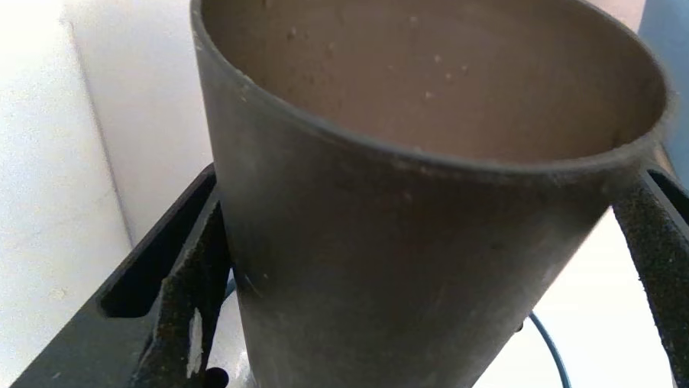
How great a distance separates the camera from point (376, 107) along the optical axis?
0.17m

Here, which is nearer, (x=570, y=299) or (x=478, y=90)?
(x=478, y=90)

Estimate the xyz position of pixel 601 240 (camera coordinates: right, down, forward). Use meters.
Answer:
(0.147, 0.027, 0.273)

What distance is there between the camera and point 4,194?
0.09 metres

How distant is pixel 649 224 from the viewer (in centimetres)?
13.0

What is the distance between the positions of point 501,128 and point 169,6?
0.332ft

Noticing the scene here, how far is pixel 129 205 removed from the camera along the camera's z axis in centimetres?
11.2

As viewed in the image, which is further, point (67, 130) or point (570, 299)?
point (570, 299)

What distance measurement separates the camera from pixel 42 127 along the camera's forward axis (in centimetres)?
8.9

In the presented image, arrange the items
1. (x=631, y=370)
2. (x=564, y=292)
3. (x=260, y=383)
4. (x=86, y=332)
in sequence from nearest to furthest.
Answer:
1. (x=86, y=332)
2. (x=260, y=383)
3. (x=631, y=370)
4. (x=564, y=292)

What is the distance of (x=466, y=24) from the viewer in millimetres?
148

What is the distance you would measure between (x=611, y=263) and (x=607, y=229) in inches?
1.10

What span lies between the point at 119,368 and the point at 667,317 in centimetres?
12.6

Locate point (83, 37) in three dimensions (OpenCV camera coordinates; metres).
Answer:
(-0.044, -0.027, 0.087)

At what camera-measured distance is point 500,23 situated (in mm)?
143

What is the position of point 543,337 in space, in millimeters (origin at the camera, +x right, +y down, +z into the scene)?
(68, 49, 165)

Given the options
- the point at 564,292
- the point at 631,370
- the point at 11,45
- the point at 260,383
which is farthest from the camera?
the point at 564,292

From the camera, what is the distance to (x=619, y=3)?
3.157 ft

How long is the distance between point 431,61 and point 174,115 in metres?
0.08

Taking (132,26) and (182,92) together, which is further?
(182,92)

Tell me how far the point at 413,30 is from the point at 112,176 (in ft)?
0.31

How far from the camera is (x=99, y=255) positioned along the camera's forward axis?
0.11 metres
